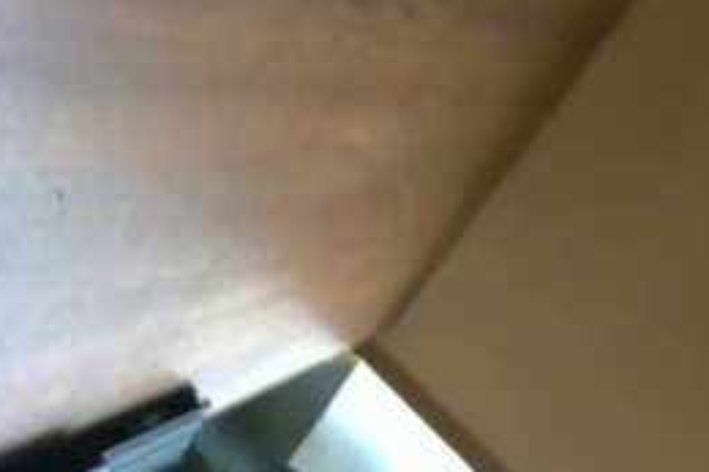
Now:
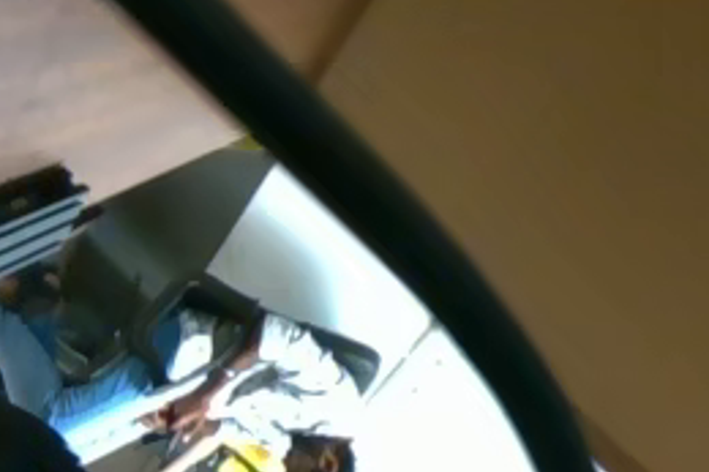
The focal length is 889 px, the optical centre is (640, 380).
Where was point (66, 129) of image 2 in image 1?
[200, 353]
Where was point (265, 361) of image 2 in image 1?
out of view
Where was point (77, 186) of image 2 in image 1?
[201, 401]
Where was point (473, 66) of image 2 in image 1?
[554, 286]
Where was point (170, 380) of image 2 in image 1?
out of view
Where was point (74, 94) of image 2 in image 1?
[211, 324]
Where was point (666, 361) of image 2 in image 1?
out of view
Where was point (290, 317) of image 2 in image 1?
out of view
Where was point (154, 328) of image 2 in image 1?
out of view
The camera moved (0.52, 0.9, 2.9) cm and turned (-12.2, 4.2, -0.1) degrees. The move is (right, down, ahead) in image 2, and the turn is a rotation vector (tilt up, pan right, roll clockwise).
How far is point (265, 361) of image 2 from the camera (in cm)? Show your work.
In image 1: out of view, so can't triangulate
Depth ≈ 287.9 cm
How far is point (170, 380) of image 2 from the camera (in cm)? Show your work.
In image 1: out of view, so can't triangulate
Depth ≈ 263.8 cm
